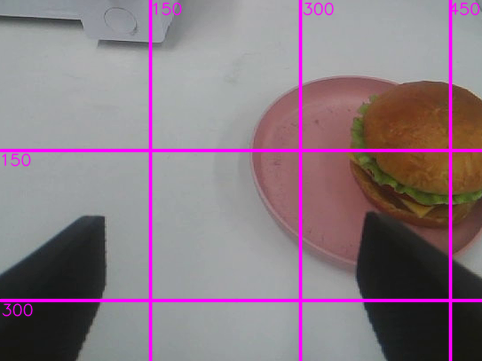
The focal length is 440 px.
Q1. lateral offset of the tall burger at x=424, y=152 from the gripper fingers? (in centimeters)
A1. right by 14.1 cm

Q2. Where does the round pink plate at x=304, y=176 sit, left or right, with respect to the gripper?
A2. right

